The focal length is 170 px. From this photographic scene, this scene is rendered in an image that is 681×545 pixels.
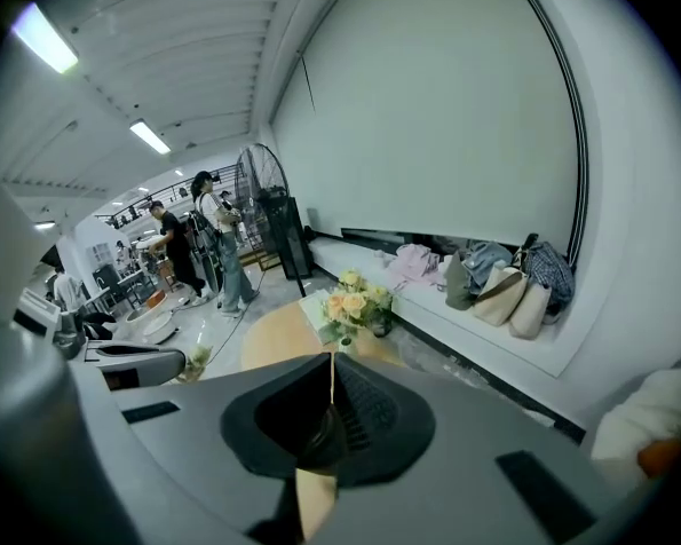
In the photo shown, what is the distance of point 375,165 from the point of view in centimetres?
103.3

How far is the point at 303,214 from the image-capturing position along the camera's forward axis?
2550 mm

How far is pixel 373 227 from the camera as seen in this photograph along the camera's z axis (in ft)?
4.36

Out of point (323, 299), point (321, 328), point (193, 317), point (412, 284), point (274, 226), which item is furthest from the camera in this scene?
point (193, 317)

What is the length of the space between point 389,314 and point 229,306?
1641 millimetres

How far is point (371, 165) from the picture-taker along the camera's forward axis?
1.06 metres

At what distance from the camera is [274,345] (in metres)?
0.63

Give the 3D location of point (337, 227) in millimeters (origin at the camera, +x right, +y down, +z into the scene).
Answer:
(-36, -488, 1827)

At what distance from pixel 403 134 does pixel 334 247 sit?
51.25 inches

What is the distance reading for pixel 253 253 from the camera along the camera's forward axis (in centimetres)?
304.2

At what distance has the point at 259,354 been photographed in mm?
593

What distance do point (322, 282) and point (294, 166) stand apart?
164.2cm

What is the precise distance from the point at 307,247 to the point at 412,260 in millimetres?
1473

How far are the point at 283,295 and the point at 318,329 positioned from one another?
146.2 cm

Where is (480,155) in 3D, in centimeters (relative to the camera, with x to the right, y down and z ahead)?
(58.7, -49.7, 53.0)

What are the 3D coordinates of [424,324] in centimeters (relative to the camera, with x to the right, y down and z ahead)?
(48.9, 30.3, 93.0)

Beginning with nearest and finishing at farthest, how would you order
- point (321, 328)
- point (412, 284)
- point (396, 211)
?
point (321, 328)
point (412, 284)
point (396, 211)

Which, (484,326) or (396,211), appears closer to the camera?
(484,326)

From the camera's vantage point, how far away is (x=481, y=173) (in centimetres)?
56.6

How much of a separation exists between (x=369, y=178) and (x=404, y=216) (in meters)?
0.39

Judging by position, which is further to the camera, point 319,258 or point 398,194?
point 319,258

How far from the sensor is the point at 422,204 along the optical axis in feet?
2.92

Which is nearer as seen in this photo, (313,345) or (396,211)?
(313,345)
